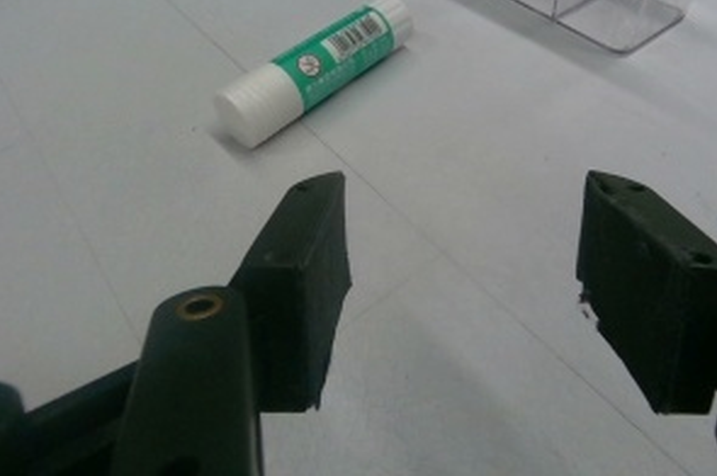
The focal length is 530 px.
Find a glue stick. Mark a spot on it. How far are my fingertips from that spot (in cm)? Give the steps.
Where the fingertips would meet: pixel (458, 214), depth ≈ 11.2 cm
Glue stick: pixel (288, 86), depth ≈ 21.0 cm
Ahead = object depth − fingertip depth = 21.0 − 11.2 = 9.8 cm
Right of the fingertips ≈ -6.0 cm
Down from the fingertips ≈ -4.5 cm
Straight-line distance = √(ahead² + right² + down²) = √(9.8² + (-6.0)² + (-4.5)²) = 12.3 cm
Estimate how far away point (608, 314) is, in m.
0.091
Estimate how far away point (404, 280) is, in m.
0.174
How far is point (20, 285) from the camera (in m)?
0.177
